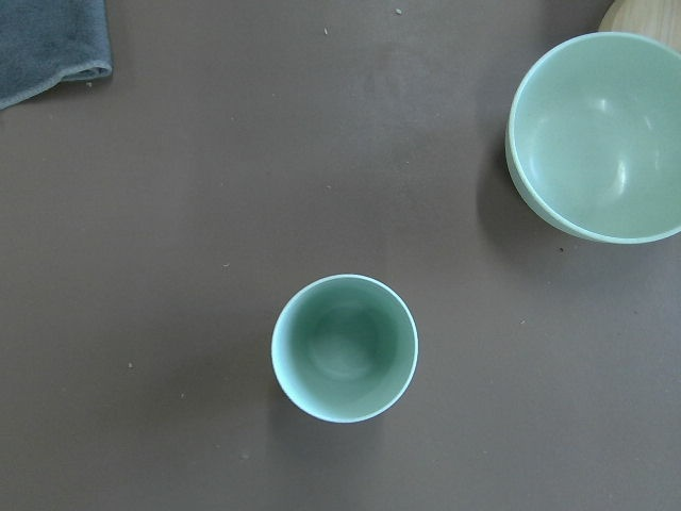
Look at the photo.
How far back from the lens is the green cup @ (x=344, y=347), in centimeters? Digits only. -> 34
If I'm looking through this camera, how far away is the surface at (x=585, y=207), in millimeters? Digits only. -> 341
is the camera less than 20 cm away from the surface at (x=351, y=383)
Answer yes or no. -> no
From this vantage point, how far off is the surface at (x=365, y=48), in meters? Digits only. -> 0.37
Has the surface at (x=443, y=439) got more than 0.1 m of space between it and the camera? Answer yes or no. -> yes
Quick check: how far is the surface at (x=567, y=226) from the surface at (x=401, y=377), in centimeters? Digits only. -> 13
